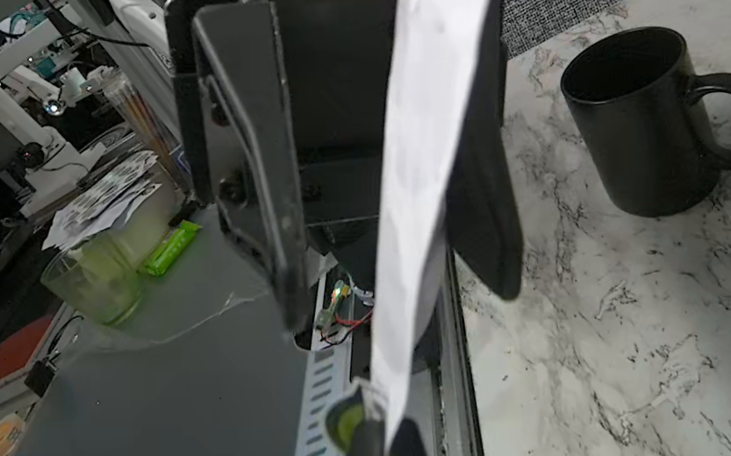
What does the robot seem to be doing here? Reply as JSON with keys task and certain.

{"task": "unclear, possibly handling the long white strip in front of the gripper", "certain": false}

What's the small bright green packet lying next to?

A clear drinking glass

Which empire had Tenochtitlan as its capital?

The Aztec Empire

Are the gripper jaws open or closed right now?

The dark jaws look open, with a visible gap between them.

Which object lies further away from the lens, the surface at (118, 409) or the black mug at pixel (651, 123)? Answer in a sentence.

Comparing the black mug at pixel (651, 123) and the surface at (118, 409), the more distant object is the surface at (118, 409).

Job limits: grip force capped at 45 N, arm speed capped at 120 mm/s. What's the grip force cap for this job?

The grip force is capped at 45 N.

